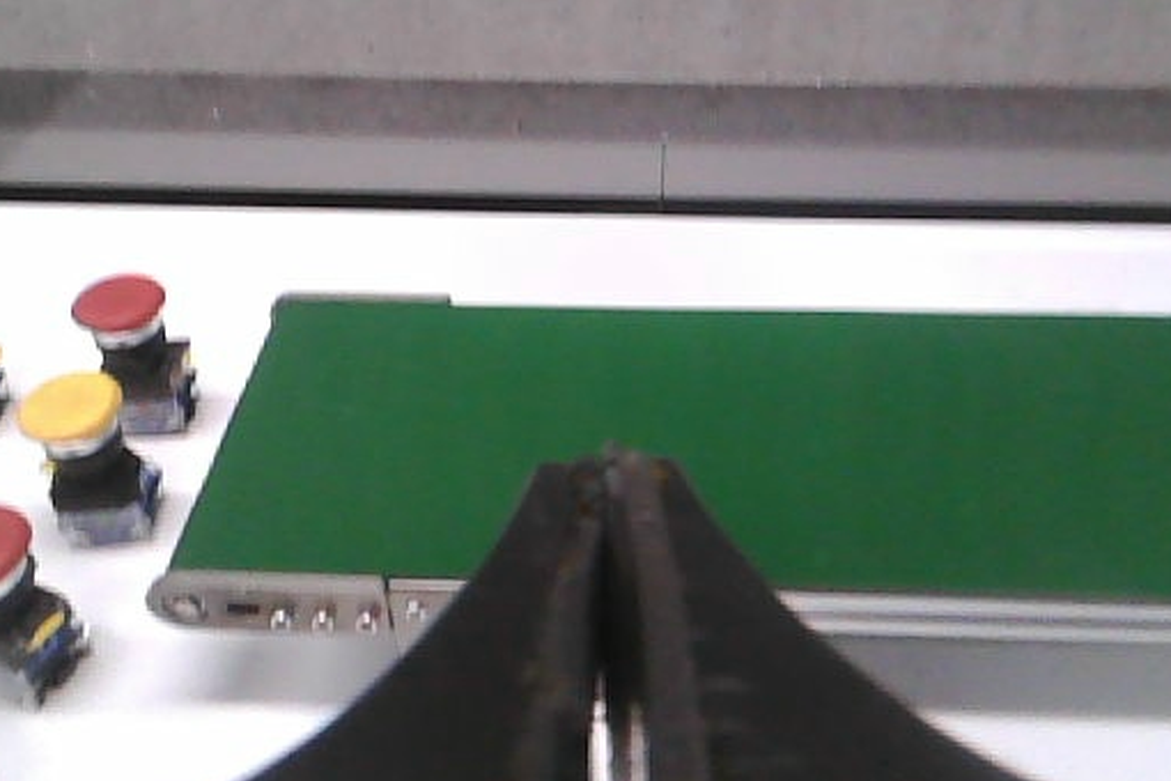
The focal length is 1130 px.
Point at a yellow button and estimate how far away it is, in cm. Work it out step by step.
Position in the image: (76, 407)
Endpoints: (21, 407), (120, 407)
Size in the image = 120 − 21 = 99 px
True size ≈ 3.7 cm
Depth = focal length × true size ÷ size in the image = 1130 × 3.7 ÷ 99 = 42.2 cm
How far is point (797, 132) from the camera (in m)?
0.63
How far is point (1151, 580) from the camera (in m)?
0.38
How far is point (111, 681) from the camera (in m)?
0.43
